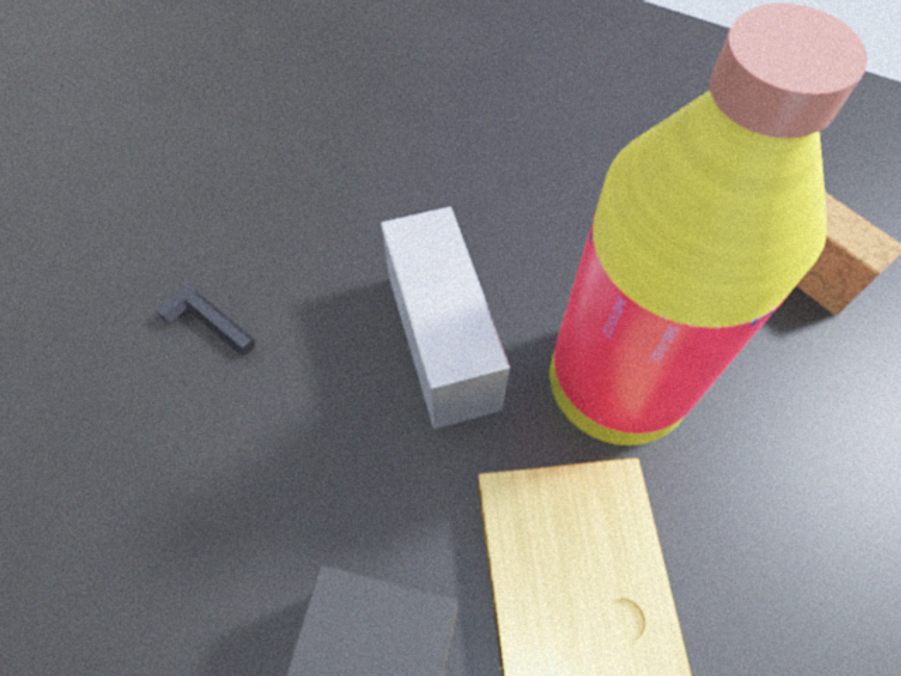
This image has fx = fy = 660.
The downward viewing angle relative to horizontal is 62°.
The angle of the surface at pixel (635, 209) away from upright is 29°.
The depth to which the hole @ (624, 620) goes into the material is 3 mm.
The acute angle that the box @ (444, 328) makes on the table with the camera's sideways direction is 74°.
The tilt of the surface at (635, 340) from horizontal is 90°.
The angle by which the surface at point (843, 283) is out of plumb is 0°.
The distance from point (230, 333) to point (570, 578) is 182 mm.
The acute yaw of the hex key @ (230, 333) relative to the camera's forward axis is 50°.
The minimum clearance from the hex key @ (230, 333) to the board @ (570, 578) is 121 mm.
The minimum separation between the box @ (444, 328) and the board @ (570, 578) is 28 mm.
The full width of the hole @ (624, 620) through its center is 15 mm.
